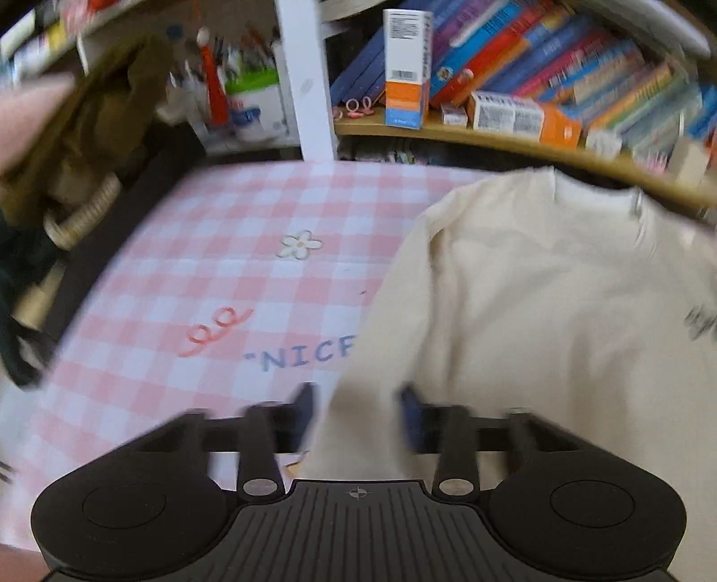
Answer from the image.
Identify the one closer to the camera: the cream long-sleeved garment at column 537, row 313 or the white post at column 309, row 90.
the cream long-sleeved garment

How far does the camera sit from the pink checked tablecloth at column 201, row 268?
approx. 27.3 cm

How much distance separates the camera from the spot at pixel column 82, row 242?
approx. 27.3 cm

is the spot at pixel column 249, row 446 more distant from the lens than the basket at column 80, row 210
no

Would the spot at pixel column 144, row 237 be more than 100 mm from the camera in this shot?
yes

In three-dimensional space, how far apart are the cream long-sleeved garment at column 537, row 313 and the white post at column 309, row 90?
approx. 31.9 cm

